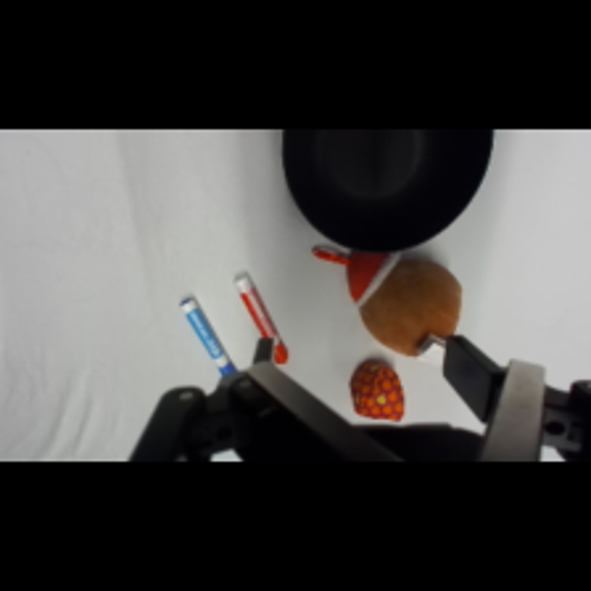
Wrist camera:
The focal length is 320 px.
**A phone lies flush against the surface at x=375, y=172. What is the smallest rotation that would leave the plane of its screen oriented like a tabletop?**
about 0°

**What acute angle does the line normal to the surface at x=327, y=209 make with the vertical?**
about 63°

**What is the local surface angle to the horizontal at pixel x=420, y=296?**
about 29°

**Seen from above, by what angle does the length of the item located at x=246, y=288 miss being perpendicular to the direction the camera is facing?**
about 67°

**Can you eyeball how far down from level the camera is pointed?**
about 70°

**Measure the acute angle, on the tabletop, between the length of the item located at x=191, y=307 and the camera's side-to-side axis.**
about 66°

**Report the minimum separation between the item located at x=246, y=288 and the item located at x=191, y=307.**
about 53 millimetres

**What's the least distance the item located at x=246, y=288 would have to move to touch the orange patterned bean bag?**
about 82 millimetres

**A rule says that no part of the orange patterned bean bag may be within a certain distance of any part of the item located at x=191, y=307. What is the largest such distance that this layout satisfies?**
about 146 millimetres

